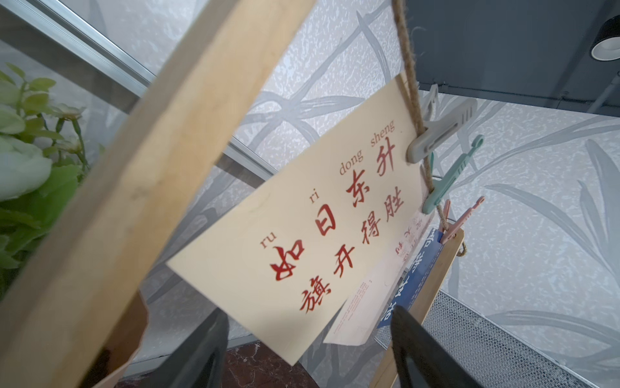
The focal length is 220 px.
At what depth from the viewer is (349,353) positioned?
0.645 meters

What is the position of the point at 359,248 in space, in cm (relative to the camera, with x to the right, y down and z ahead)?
(3.5, 3.6, 15.0)

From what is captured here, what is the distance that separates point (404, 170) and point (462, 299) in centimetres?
59.4

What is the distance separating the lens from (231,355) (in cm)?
50.8

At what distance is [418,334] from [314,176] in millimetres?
70

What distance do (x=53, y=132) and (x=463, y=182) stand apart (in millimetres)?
817

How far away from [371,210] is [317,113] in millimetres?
412

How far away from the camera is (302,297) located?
0.394 ft

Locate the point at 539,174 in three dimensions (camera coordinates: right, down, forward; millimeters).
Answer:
(615, -46, 578)

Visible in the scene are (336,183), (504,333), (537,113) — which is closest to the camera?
(336,183)

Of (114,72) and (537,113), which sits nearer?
(114,72)

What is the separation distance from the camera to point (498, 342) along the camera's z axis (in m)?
0.489

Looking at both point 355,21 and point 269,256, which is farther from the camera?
point 355,21

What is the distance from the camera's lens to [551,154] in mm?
581

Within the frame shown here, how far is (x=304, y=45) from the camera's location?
1.371 feet

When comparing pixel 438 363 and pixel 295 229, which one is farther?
pixel 295 229

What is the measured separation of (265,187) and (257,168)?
327mm

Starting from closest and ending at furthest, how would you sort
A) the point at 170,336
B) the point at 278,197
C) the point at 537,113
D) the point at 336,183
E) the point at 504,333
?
the point at 278,197 → the point at 336,183 → the point at 170,336 → the point at 504,333 → the point at 537,113

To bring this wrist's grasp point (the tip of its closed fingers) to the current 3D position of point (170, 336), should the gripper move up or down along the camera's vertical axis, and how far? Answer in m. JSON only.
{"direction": "down", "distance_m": 0.219}

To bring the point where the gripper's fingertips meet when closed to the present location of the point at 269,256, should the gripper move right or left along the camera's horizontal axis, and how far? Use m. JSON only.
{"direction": "left", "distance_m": 0.018}

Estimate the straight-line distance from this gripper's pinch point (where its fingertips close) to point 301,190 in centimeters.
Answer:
5.2

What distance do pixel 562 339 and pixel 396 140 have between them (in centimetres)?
67.5

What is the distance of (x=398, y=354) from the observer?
0.282 ft

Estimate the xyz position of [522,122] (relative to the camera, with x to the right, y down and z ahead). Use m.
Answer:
(0.627, -0.192, 0.635)

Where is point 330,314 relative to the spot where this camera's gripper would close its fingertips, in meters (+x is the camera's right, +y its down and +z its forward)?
(0.014, 0.025, 0.048)

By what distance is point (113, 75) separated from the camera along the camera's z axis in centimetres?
22.0

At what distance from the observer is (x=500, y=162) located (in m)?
0.627
